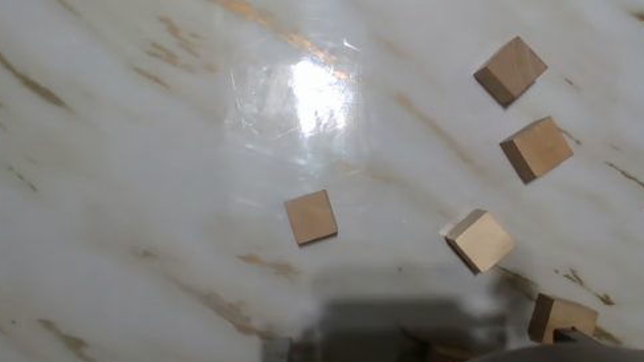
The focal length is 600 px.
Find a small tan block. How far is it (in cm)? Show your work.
Position in the image: (481, 241)
Endpoints: (462, 220), (497, 260)
Size in pixels = √((497 - 462)² + (260 - 220)²) = 53 px
Actual size ≈ 3.5 cm
Depth = focal length × actual size / size in pixels = 600 × 3.5 / 53 = 39.6 cm
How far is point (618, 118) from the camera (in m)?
0.423
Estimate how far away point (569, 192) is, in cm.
42.5
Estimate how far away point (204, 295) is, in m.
0.425
